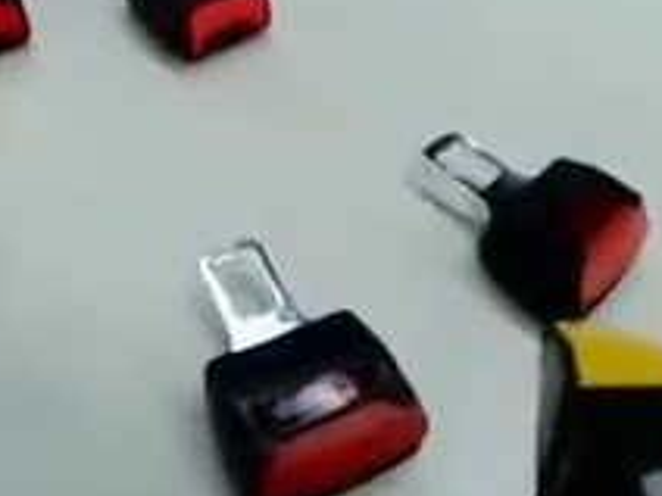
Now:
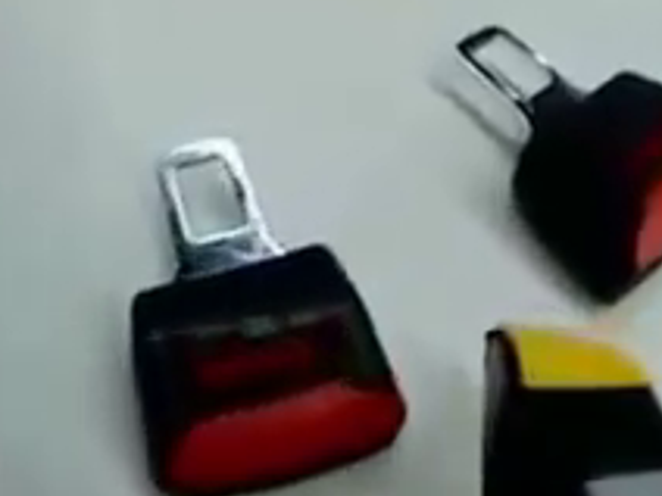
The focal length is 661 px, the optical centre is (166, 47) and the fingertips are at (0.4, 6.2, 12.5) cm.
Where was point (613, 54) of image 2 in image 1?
[548, 144]
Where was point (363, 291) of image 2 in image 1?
[385, 342]
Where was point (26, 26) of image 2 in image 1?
[51, 152]
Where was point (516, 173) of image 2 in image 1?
[481, 245]
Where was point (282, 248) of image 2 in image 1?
[314, 315]
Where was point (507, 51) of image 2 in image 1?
[464, 152]
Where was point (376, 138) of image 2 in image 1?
[366, 231]
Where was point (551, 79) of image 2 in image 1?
[500, 171]
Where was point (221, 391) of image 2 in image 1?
[290, 426]
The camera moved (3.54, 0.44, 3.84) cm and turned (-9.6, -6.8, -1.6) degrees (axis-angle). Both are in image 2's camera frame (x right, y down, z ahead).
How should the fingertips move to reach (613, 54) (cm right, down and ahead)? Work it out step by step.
In image 1: (548, 144)
Lens distortion: too large to triangulate
Depth ≈ 18.5 cm
Right of the camera ≈ 15.0 cm
Down from the camera ≈ 0.2 cm
Offset = (right, down, depth) - fingertips = (15.0, 0.2, 18.5) - (0.4, 6.2, 12.5) = (14.6, -6.0, 6.0) cm
Between the fingers? no
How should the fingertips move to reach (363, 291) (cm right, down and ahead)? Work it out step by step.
In image 1: (385, 342)
Lens distortion: too large to triangulate
Depth ≈ 14.7 cm
Right of the camera ≈ 4.8 cm
Down from the camera ≈ 5.9 cm
Offset = (right, down, depth) - fingertips = (4.8, 5.9, 14.7) - (0.4, 6.2, 12.5) = (4.4, -0.3, 2.2) cm
Between the fingers? no
